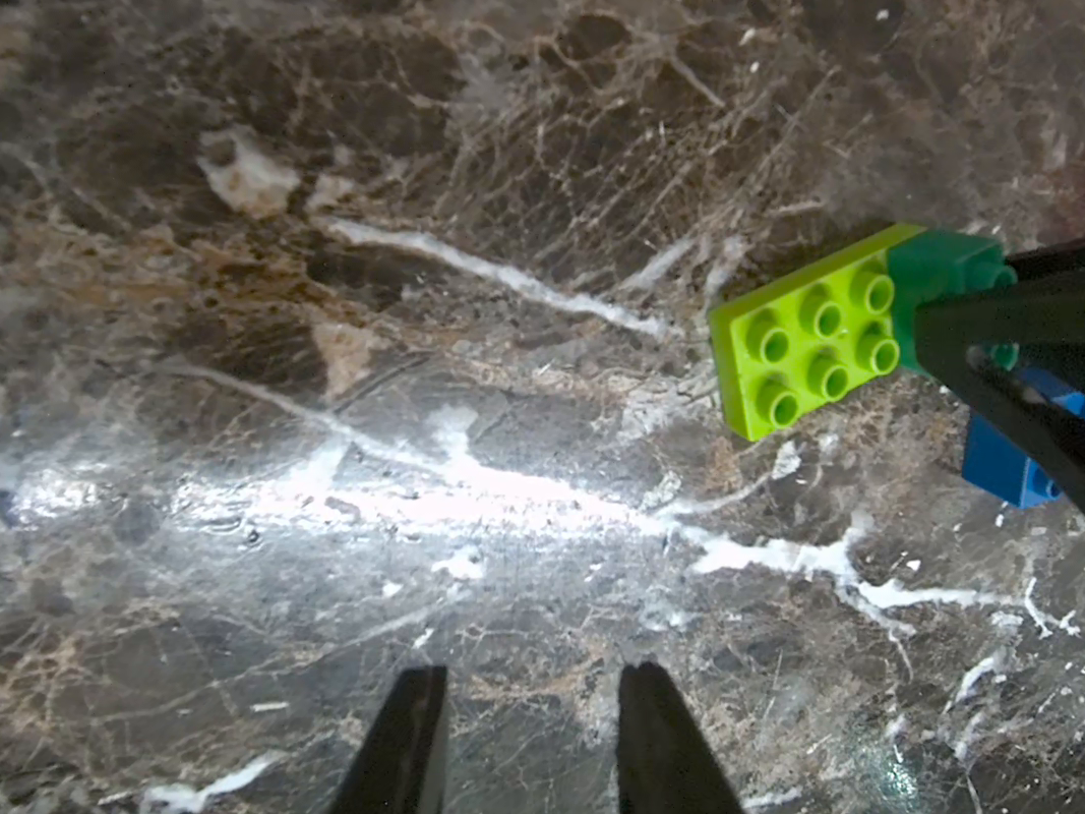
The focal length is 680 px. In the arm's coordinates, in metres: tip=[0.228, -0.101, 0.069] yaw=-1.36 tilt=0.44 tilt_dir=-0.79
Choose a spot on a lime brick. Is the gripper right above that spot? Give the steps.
Lime brick: pixel (799, 339)
Spot straight below the gripper: (426, 491)
Error right in the image ≈ 0.090 m
Error up in the image ≈ 0.026 m
Image right, in the arm's axes = (cos(yaw), sin(yaw)) = (cos(-1.36), sin(-1.36)) = (0.209, -0.978)
Image up, in the arm's axes = (-sin(yaw), cos(yaw)) = (0.978, 0.209)
Move = error right × image right + error up × image up = 0.090 × (0.209, -0.978) + 0.026 × (0.978, 0.209) = (0.044, -0.083) m
Goal = tip + move = (0.228, -0.101) + (0.044, -0.083) = (0.272, -0.184) m
Length of the move = √(0.044² + (-0.083)²) = 0.094 m
Lined up (within 0.02 m)? 0.094 ≥ 0.02, so no
